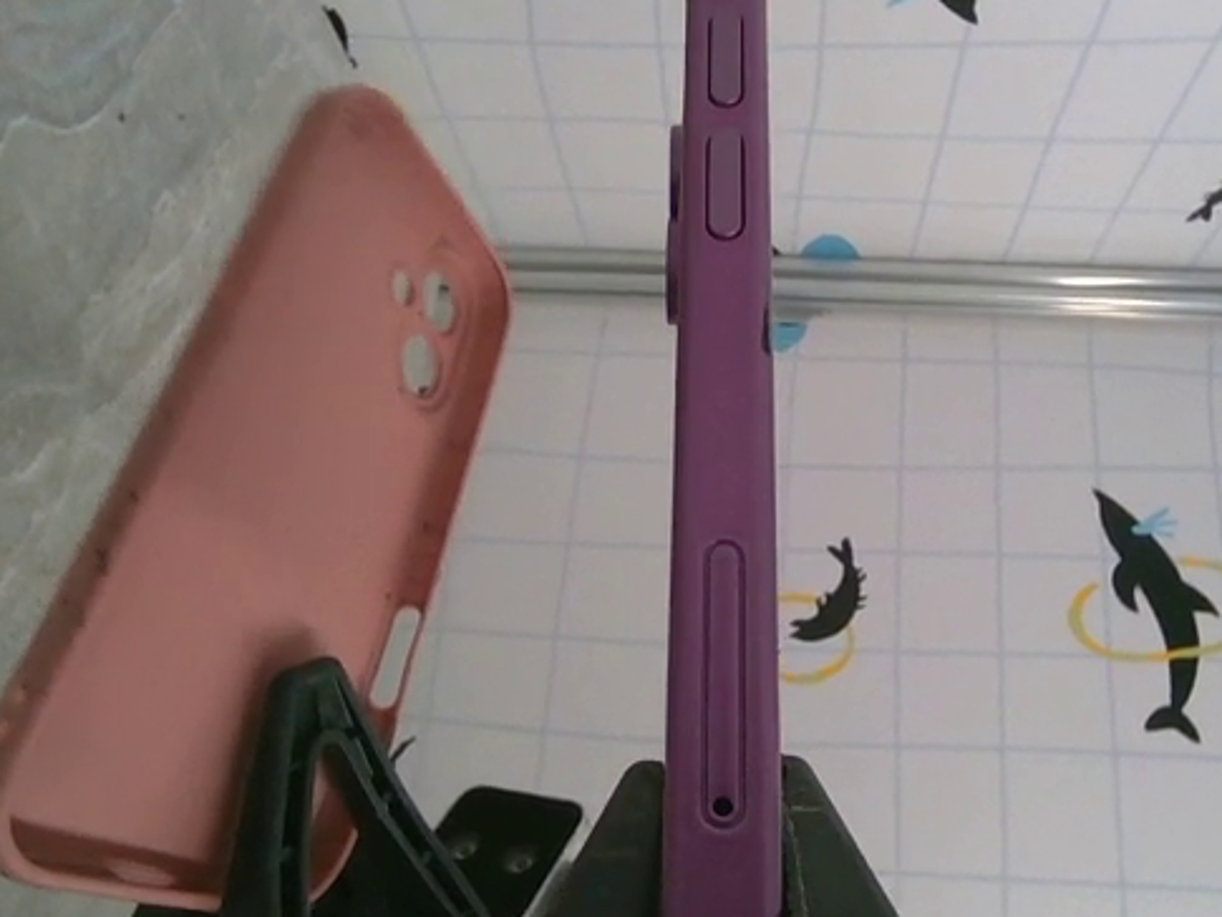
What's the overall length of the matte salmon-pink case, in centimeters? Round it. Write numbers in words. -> Fourteen centimetres.
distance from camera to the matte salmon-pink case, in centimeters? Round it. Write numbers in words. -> Eighteen centimetres.
